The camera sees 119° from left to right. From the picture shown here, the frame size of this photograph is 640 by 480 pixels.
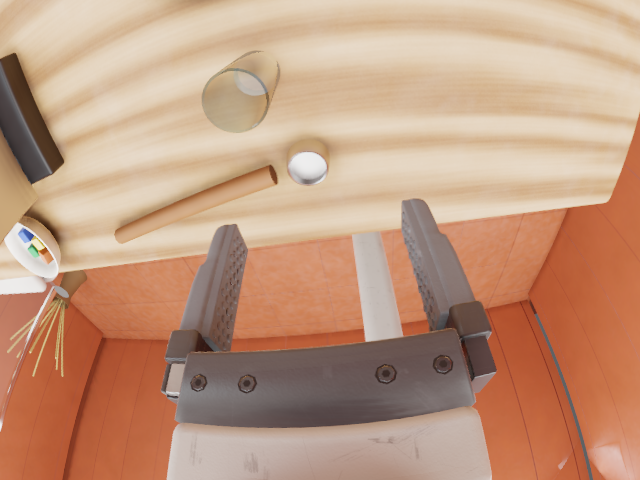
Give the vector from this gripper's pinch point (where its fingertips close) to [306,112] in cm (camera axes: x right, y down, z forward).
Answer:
(-1.0, -9.0, 8.7)

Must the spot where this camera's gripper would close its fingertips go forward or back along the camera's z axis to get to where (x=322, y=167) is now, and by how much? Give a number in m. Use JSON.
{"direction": "forward", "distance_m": 0.111}

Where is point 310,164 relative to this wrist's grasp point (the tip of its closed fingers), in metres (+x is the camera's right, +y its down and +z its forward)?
(-0.008, -0.054, 0.109)

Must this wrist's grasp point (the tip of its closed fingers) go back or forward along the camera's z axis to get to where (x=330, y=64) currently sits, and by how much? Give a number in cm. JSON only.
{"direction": "forward", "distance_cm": 6.2}

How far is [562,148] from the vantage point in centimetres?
22.9

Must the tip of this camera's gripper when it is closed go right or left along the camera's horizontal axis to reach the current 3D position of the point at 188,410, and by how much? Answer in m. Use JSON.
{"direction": "left", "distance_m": 0.031}

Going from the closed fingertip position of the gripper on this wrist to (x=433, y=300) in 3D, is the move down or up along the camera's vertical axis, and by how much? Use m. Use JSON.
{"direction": "down", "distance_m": 0.024}

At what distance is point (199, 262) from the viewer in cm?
149.6

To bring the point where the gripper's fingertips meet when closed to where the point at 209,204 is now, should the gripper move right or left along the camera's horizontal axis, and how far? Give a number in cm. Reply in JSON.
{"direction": "left", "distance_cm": 9.5}

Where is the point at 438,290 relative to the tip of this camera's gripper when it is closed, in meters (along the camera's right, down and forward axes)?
(0.036, 0.021, -0.043)

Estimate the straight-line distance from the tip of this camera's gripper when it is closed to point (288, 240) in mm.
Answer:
181

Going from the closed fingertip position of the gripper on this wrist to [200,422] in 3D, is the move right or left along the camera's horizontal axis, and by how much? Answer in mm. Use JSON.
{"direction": "left", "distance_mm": 27}

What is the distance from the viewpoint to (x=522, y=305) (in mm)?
1825

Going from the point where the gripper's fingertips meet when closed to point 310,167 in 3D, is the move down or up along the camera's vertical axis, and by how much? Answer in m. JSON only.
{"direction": "up", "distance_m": 0.052}

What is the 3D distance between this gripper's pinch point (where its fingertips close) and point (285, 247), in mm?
1313

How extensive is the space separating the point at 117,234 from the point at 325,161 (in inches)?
9.03

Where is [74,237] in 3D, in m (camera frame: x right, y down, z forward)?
(-0.304, -0.003, 0.297)

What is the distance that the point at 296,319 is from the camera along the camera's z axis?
186.3 cm

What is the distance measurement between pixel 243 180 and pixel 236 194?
0.045 feet

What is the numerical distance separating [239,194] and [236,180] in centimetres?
1.2
